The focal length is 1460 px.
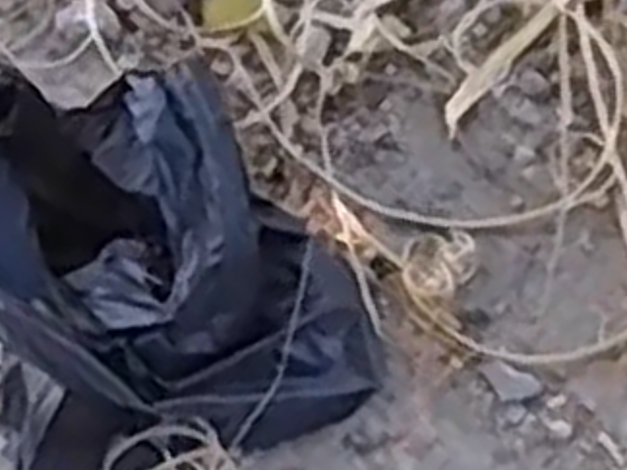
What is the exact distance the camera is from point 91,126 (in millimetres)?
674

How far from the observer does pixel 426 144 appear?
72.4 centimetres

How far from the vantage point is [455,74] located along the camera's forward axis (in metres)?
0.728

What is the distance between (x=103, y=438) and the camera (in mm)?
659

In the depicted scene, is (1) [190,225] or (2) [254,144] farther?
(2) [254,144]

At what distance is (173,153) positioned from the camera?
599mm

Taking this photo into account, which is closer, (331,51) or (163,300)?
(163,300)

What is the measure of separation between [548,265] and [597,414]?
0.242ft

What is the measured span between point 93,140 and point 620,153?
0.823 ft

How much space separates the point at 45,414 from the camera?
651 millimetres

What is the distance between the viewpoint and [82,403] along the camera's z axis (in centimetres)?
65.2

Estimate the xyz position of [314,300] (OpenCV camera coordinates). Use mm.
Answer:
(0, 29, 649)

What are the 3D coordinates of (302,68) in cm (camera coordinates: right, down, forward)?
(-0.6, -8.2, 72.5)

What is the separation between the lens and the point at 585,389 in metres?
0.693

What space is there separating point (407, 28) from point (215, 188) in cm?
17.0

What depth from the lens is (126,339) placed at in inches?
24.25

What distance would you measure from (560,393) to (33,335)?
24.7 cm

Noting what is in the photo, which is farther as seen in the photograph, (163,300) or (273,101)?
(273,101)

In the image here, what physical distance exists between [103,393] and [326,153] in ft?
0.568

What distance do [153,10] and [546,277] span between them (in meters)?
0.234

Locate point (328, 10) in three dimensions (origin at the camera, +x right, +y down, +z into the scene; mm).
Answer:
(7, -111, 730)
